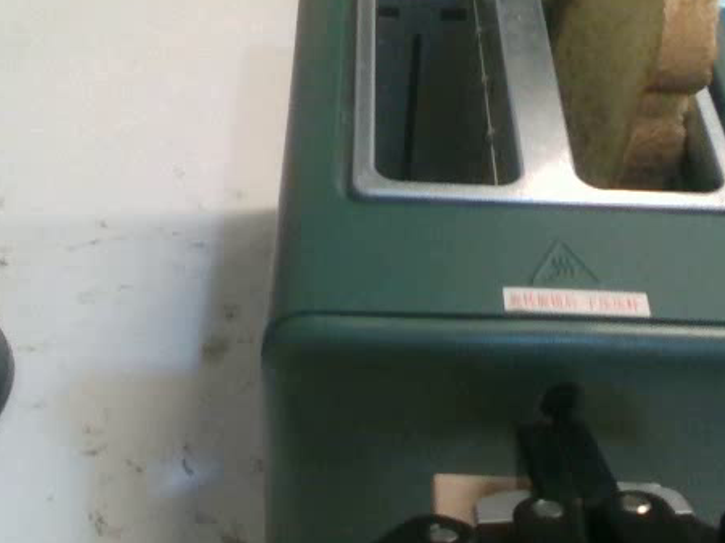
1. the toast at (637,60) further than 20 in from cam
Nope
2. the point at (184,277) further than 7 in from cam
Yep
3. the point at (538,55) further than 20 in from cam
Nope
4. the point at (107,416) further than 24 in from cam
Nope
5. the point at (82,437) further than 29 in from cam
Nope
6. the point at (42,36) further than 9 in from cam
Yep
